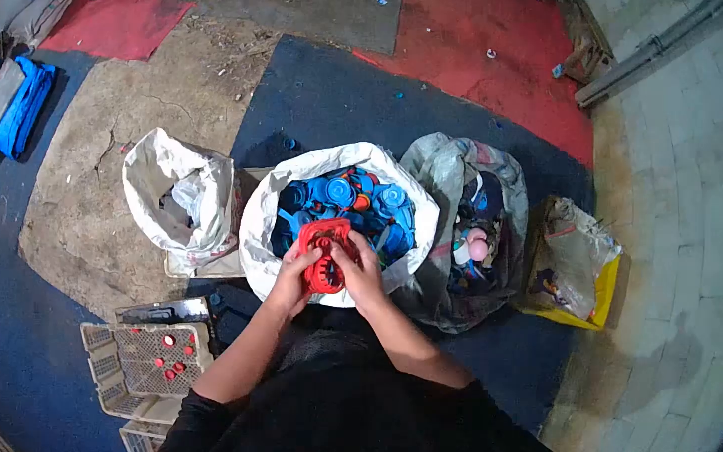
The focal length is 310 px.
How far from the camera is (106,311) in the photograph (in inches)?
47.16

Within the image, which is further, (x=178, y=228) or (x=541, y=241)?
(x=541, y=241)

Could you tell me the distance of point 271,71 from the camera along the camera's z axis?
4.746 feet

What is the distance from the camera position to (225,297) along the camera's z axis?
133.6 cm

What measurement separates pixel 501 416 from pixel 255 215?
5.633ft

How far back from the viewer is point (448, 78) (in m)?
1.732

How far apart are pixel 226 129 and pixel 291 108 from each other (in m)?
0.354

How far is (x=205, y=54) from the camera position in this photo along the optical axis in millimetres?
1366

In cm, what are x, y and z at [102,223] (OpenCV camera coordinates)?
(-136.9, 1.6, 120.0)

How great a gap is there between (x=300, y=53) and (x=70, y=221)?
5.454 feet

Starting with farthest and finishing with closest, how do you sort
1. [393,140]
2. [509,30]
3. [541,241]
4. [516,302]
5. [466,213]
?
[509,30] > [393,140] > [516,302] > [541,241] > [466,213]

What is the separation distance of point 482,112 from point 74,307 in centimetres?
279.2

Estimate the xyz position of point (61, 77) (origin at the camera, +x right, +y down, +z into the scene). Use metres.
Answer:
(-2.036, -1.003, 1.130)

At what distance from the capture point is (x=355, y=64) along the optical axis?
62.92 inches

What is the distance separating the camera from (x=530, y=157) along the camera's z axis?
174.4 centimetres

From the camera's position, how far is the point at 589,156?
1.841 metres

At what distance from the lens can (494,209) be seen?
1.256m

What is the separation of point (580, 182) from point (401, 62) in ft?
5.020

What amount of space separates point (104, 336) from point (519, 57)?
3071mm

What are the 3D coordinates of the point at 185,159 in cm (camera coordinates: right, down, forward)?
(-43.3, -16.2, 65.4)

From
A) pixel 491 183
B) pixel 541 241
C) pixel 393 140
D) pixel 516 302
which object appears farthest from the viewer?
pixel 393 140

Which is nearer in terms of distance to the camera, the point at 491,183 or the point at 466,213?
the point at 466,213
